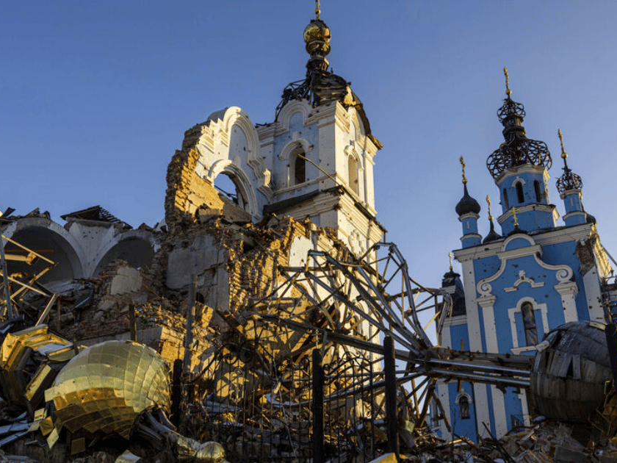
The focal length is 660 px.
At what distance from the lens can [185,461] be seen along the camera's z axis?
7.73 m

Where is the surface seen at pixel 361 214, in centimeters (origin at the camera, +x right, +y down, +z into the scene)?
(206, -65, 2609)

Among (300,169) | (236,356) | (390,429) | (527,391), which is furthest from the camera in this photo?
(300,169)

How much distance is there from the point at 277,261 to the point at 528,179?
22.5 metres

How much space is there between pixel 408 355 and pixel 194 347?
173 inches

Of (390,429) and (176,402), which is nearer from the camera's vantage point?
(390,429)

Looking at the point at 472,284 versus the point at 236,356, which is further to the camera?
the point at 472,284

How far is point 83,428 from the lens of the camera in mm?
8001

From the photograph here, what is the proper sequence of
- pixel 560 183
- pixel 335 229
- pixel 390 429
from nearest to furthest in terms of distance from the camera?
1. pixel 390 429
2. pixel 335 229
3. pixel 560 183

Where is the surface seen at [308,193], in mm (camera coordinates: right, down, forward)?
(6, -1458, 25416)

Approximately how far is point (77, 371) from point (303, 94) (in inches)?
979

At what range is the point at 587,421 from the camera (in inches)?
315

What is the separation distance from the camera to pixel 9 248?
870 inches

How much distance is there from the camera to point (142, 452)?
27.0 feet

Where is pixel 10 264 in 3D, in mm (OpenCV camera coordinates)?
(-10433, 1170, 22665)

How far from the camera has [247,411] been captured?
1054 centimetres

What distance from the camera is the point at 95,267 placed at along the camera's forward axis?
2320cm

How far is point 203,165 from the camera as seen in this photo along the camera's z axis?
803 inches

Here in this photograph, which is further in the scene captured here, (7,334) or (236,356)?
(236,356)

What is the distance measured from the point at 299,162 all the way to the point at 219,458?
832 inches

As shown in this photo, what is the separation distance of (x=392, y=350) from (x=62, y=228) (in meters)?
18.8

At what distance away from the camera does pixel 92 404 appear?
8021 millimetres

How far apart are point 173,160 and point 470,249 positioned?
58.6ft
